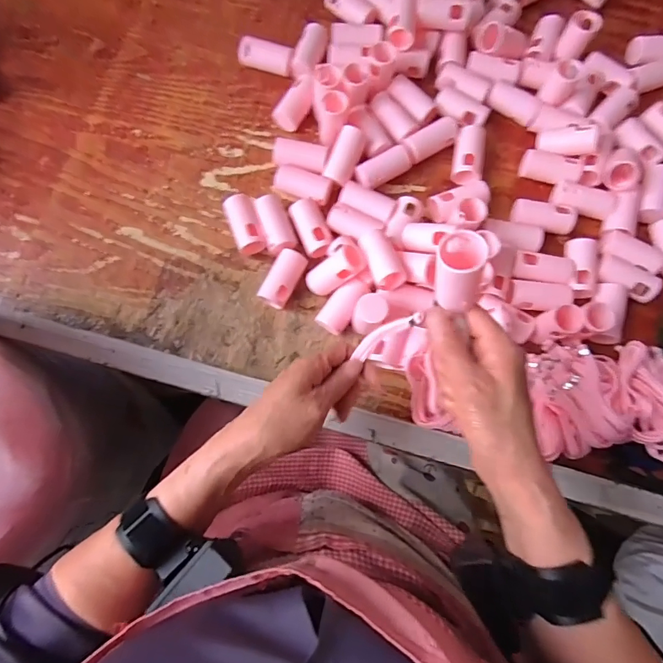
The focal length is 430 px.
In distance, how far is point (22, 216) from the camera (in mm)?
513

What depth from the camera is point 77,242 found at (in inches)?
19.87

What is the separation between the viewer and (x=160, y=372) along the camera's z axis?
45.0 cm

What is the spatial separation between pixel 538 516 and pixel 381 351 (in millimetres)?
221

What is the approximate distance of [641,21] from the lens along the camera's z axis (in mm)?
626

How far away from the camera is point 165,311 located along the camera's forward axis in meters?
0.490

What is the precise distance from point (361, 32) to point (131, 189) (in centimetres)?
34.6

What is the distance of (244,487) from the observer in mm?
472

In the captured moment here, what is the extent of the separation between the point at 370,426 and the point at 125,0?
0.639 metres

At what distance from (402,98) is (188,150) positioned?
26.8 centimetres

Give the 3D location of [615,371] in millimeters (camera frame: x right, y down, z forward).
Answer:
(286, 40, 437)

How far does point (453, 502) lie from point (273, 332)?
11.14 inches

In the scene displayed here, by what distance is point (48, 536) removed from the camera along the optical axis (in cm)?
44.6

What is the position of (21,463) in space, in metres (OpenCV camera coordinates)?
(-0.282, 0.120, 0.392)

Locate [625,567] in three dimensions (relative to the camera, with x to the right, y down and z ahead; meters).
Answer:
(0.532, 0.427, 0.782)

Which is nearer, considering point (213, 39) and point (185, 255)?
point (185, 255)

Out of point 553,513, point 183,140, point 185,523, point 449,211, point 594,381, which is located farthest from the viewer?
point 183,140

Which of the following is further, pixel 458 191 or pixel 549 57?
pixel 549 57

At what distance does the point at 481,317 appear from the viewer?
314 millimetres

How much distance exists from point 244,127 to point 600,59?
44.9 cm

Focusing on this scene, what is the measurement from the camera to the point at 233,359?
481 mm

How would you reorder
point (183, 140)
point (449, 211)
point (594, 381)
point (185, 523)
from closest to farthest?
point (185, 523) → point (594, 381) → point (449, 211) → point (183, 140)
